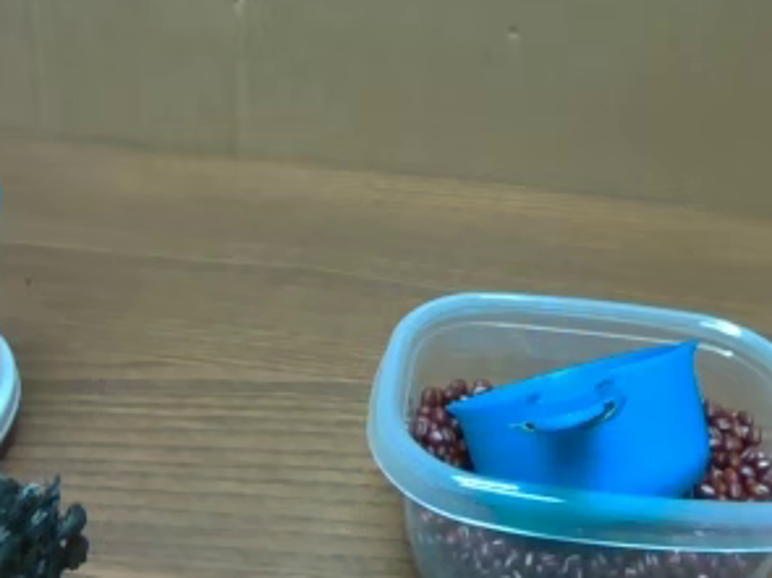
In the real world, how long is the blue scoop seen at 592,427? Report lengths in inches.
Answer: ~3.0 inches
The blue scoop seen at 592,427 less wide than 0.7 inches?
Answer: no
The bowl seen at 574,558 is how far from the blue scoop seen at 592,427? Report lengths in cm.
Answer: ~4.5 centimeters
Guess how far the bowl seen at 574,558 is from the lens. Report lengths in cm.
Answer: ~26.9 centimeters
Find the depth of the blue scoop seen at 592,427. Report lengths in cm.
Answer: ~26.1 centimeters
